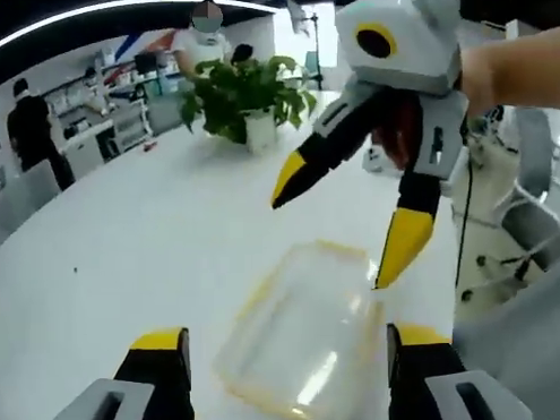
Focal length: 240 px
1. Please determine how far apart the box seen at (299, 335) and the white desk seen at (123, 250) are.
Roughly 0.342 m.
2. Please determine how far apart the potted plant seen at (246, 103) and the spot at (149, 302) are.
Roughly 0.510 m.
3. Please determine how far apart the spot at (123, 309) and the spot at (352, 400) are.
Roughly 0.312 m.
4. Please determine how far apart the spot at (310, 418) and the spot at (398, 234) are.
Roughly 0.189 m.
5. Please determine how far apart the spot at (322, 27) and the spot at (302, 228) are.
Roughly 5.902 m.
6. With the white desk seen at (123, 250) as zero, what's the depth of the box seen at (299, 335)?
Roughly -0.131 m.
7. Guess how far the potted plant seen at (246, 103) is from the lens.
Roughly 0.579 m.
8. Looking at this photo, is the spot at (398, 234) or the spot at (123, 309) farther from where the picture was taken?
The spot at (123, 309).
